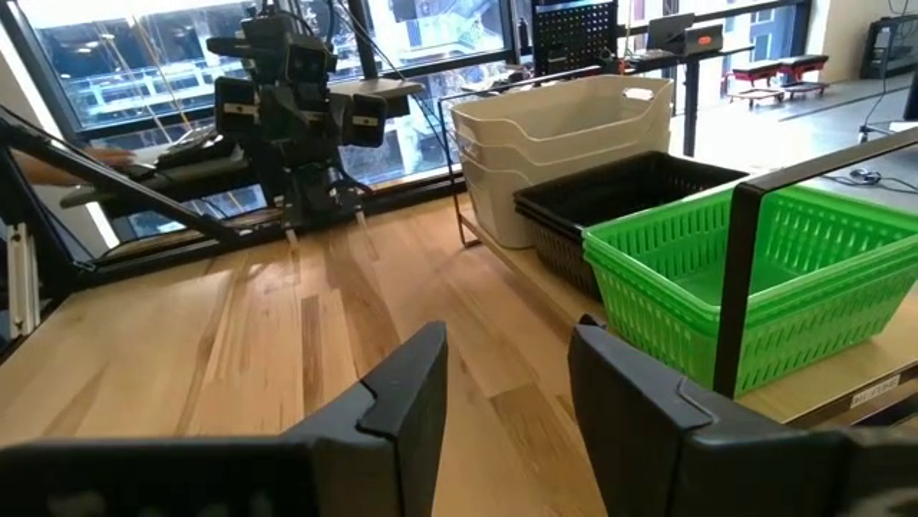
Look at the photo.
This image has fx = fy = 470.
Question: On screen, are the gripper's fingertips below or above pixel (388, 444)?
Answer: above

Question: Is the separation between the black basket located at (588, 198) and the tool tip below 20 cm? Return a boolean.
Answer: false

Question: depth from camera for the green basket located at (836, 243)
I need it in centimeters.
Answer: 30.2 cm

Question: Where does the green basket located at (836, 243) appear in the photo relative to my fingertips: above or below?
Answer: above

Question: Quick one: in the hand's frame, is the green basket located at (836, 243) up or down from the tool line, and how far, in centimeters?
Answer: down 4.0 cm

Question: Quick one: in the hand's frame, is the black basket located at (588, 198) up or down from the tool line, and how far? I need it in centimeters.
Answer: down 4.4 cm

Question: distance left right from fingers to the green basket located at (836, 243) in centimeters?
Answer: right 23.2 cm

